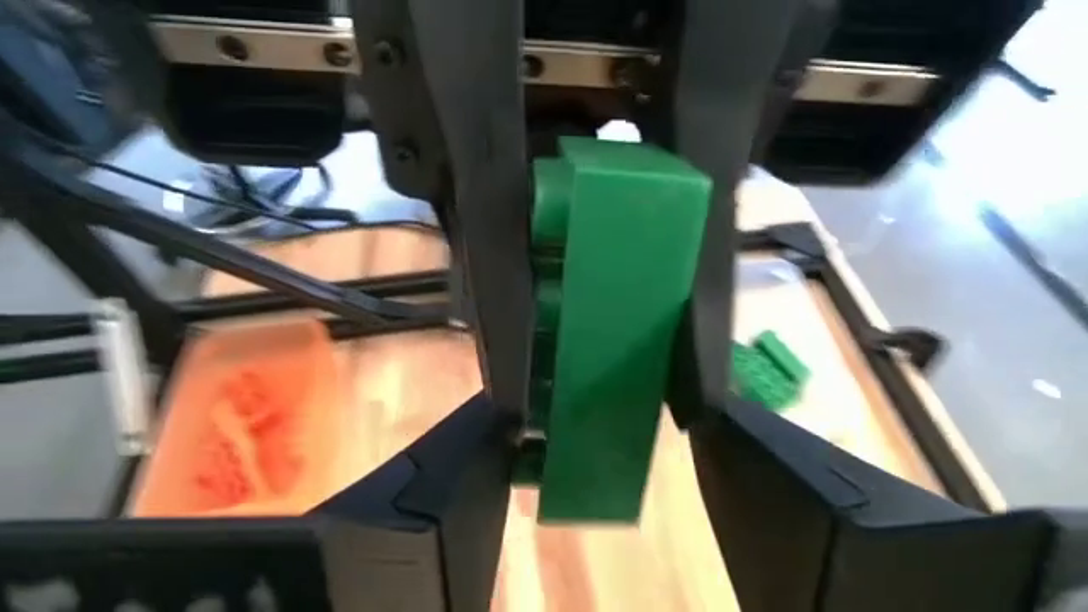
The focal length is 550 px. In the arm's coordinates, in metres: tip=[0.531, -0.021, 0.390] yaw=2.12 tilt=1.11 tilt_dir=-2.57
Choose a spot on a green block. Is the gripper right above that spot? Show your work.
Green block: pixel (621, 194)
Spot straight below the gripper: (607, 401)
Error right in the picture ≈ 0.001 m
Error up in the picture ≈ 0.008 m
Picture right, in the arm's axes = (cos(yaw), sin(yaw)) = (cos(2.12), sin(2.12)) = (-0.522, 0.853)
Picture up, in the arm's axes = (-sin(yaw), cos(yaw)) = (-0.853, -0.522)
Move = error right × picture right + error up × picture up = 0.001 × (-0.522, 0.853) + 0.008 × (-0.853, -0.522) = (-0.007, -0.003) m
Target = tip + move = (0.531, -0.021) + (-0.007, -0.003) = (0.524, -0.024) m
Distance to move = √((-0.007)² + (-0.003)²) = 0.008 m
Lined up (within 0.02 m)? 0.008 < 0.02, so yes
